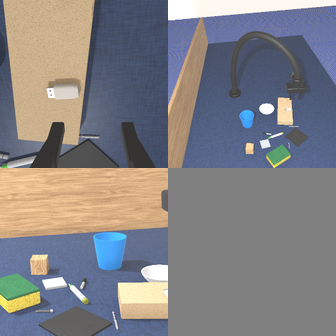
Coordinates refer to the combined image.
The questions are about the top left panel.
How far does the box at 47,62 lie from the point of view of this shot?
Approximately 7.6 inches.

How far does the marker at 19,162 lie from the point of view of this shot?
Approximately 12.2 inches.

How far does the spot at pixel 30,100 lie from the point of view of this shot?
Approximately 8.6 inches.

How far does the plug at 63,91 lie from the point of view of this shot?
Approximately 7.8 inches.

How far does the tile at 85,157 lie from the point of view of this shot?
Approximately 12.0 inches.

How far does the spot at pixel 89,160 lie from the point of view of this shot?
Approximately 12.1 inches.

